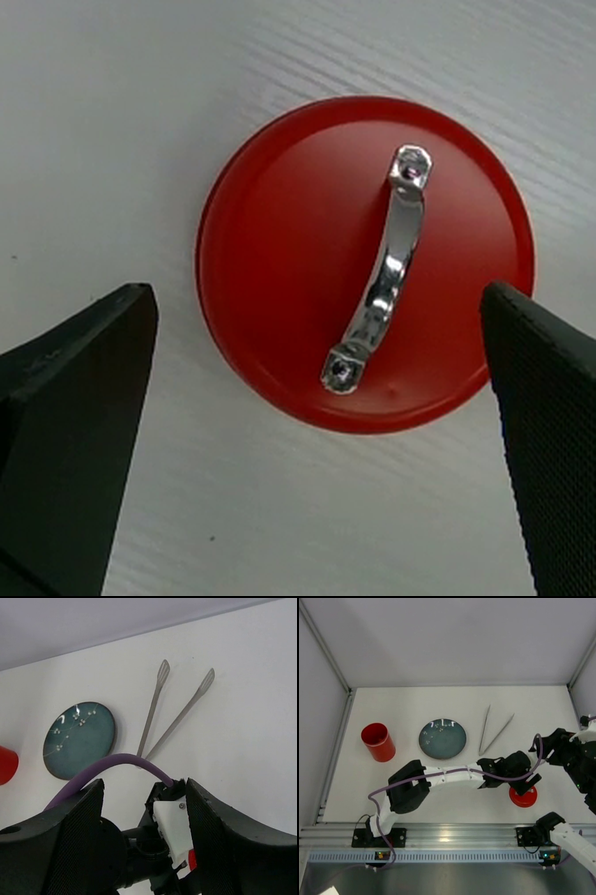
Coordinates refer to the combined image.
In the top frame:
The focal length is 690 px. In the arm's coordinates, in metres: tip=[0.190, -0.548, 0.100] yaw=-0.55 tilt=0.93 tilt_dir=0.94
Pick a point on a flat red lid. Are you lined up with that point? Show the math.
Flat red lid: pixel (283, 256)
Going straight down, the gripper lands at: (295, 276)
Offset right in the image ≈ -0.004 m
Offset up in the image ≈ 0.007 m
Image right, in the arm's axes = (cos(yaw), sin(yaw)) = (cos(-0.55), sin(-0.55)) = (0.853, -0.523)
Image up, in the arm's axes = (-sin(yaw), cos(yaw)) = (0.523, 0.853)
Move = offset right × image right + offset up × image up = -0.004 × (0.853, -0.523) + 0.007 × (0.523, 0.853) = (0.000, 0.008) m
New position = tip + move = (0.190, -0.548) + (0.000, 0.008) = (0.190, -0.540) m
Distance to move = √(0.000² + 0.008²) = 0.008 m
Lined up (within 0.02 m)? 0.008 < 0.02, so yes
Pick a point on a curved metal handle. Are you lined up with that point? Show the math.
Curved metal handle: pixel (377, 268)
Going straight down, the gripper lands at: (295, 276)
Offset right in the image ≈ 0.022 m
Offset up in the image ≈ 0.003 m
Image right, in the arm's axes = (cos(yaw), sin(yaw)) = (cos(-0.55), sin(-0.55)) = (0.853, -0.523)
Image up, in the arm's axes = (-sin(yaw), cos(yaw)) = (0.523, 0.853)
Move = offset right × image right + offset up × image up = 0.022 × (0.853, -0.523) + 0.003 × (0.523, 0.853) = (0.020, -0.009) m
New position = tip + move = (0.190, -0.548) + (0.020, -0.009) = (0.210, -0.557) m
Distance to move = √(0.020² + (-0.009)²) = 0.022 m
Lined up (within 0.02 m)? 0.022 ≥ 0.02, so no
